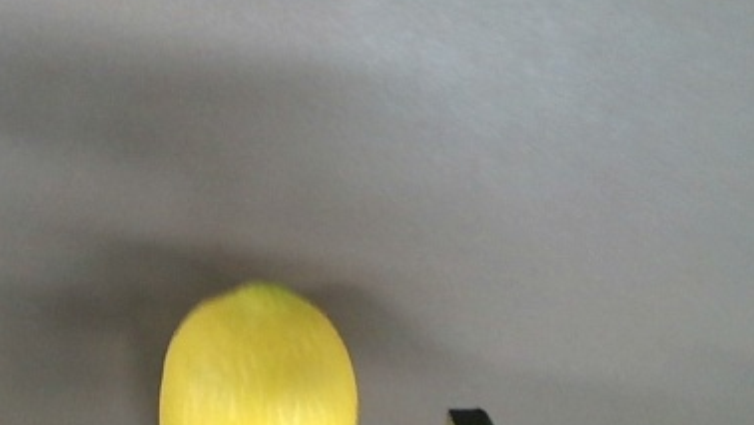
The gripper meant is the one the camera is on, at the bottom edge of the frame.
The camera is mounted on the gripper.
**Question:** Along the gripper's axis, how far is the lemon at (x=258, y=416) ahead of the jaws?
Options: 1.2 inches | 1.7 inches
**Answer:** 1.2 inches

